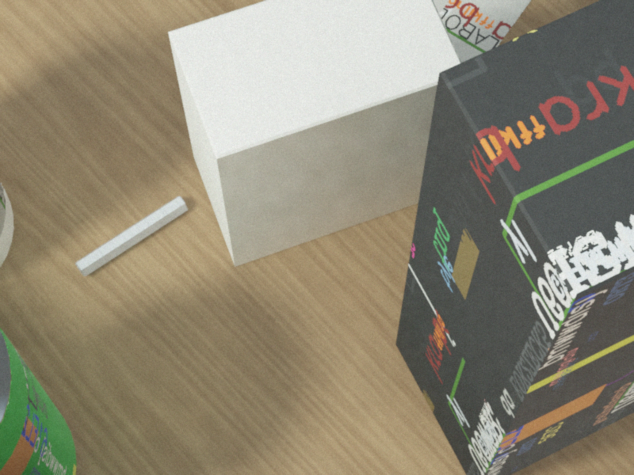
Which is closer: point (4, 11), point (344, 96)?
point (344, 96)

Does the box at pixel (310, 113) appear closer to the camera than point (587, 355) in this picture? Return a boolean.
false

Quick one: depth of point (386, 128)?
47.1 cm

